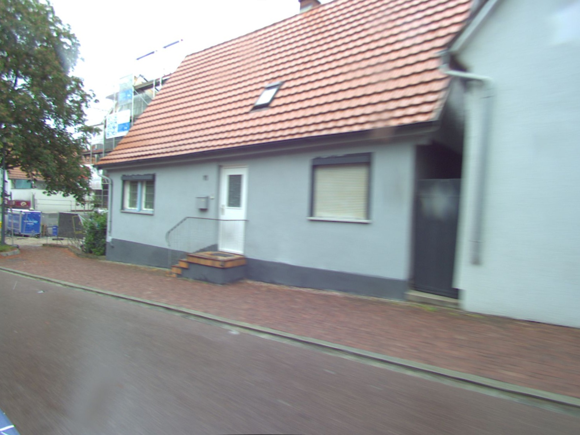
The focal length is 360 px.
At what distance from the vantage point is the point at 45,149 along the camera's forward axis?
16.2 meters

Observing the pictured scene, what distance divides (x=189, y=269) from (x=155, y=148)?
4323 mm

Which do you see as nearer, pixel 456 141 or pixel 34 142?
pixel 456 141

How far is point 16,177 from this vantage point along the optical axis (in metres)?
35.1

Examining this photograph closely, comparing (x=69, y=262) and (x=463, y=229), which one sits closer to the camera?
(x=463, y=229)

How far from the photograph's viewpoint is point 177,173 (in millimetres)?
9670

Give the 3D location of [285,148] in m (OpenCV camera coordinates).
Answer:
(-0.10, -1.35, 7.24)

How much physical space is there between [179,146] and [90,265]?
5161 mm

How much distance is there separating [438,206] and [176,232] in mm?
6553

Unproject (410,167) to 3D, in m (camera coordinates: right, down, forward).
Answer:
(1.91, -0.78, 5.92)

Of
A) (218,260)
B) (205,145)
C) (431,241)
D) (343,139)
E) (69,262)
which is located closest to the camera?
(431,241)

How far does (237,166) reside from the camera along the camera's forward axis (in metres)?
8.41

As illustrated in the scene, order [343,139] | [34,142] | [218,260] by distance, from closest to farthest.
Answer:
[343,139] → [218,260] → [34,142]

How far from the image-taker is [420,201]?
6.00m

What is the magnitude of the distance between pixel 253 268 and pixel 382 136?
3.80m

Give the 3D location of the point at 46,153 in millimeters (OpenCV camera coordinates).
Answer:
(-10567, -2706, 14971)

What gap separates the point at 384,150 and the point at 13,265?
12826mm

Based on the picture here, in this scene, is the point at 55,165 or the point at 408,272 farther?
the point at 55,165

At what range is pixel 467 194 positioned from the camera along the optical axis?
216 inches

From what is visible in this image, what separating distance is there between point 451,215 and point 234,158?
4735mm

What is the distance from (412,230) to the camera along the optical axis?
6.06 m

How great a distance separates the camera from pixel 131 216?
11.0 metres

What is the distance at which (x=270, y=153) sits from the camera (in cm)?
767
